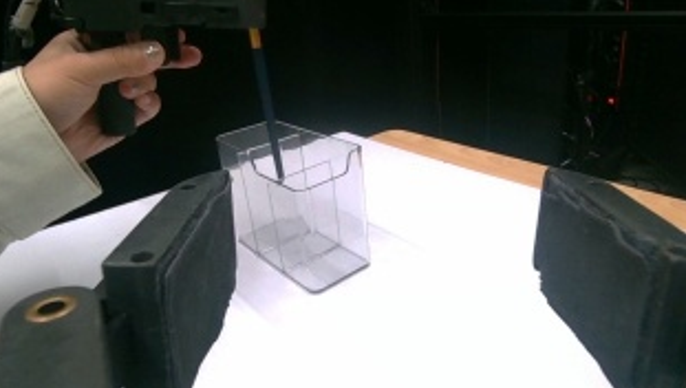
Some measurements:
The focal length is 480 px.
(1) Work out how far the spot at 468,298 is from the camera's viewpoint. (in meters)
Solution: 0.343 m
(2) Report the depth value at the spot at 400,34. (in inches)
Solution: 59.9 in
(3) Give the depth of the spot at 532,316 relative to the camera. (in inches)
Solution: 12.6 in
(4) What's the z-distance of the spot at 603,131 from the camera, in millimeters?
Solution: 1898 mm
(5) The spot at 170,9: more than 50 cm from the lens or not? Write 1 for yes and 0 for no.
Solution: 0
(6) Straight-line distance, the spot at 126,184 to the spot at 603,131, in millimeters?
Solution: 1746 mm
